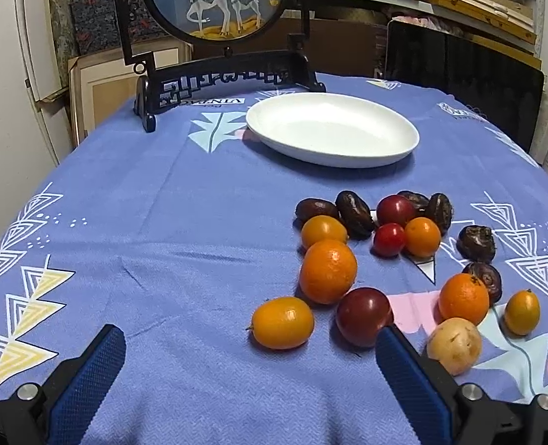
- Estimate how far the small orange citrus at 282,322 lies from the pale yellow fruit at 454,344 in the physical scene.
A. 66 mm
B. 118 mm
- B.
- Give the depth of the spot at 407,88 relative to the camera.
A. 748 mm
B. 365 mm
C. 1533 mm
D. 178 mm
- A.
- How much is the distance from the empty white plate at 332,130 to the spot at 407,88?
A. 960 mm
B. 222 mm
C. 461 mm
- C.
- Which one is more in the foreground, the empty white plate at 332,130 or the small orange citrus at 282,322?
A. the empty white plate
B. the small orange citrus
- B.
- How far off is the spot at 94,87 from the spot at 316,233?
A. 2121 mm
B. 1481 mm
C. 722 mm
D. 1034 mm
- B.
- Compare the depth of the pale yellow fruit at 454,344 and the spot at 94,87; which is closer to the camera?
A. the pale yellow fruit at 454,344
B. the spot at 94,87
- A.
